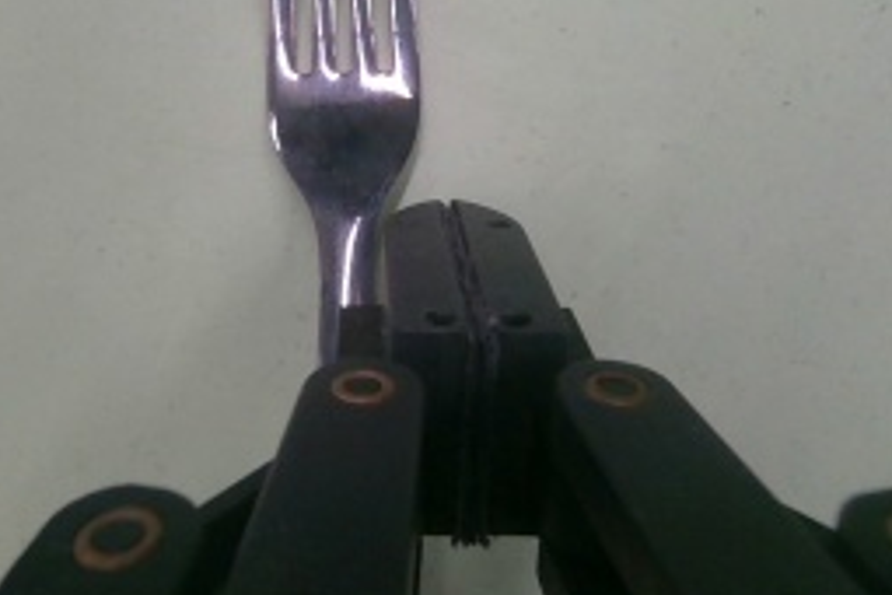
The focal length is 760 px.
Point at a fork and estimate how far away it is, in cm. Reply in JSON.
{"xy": [344, 92], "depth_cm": 12.3}
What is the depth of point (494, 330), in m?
0.07
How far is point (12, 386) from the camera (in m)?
0.11
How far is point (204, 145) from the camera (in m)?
0.12
